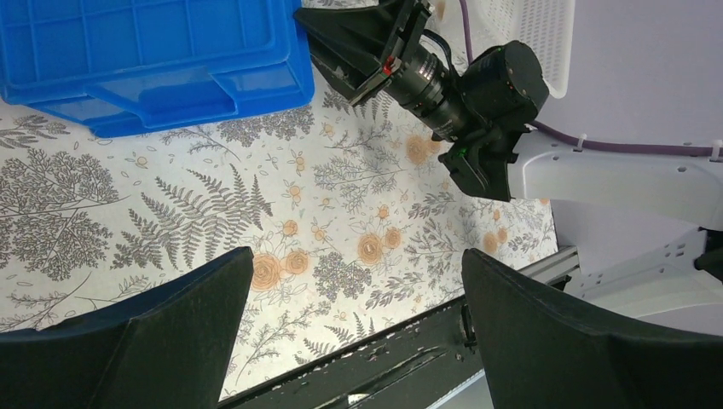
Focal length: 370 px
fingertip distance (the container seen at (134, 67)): 19.8 cm
